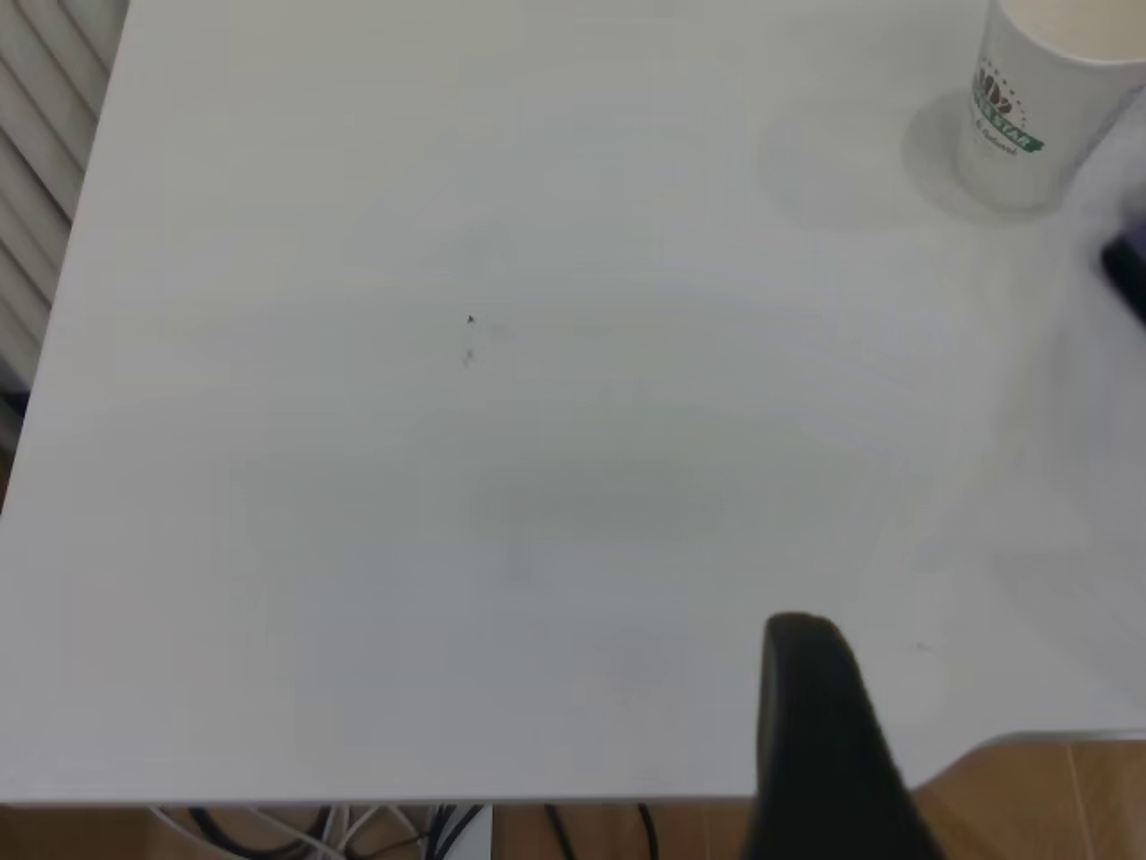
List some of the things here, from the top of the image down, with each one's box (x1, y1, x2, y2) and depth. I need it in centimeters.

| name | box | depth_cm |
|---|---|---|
| white paper cup | [956, 0, 1146, 210] | 50.0 |
| white radiator | [0, 0, 127, 389] | 84.6 |

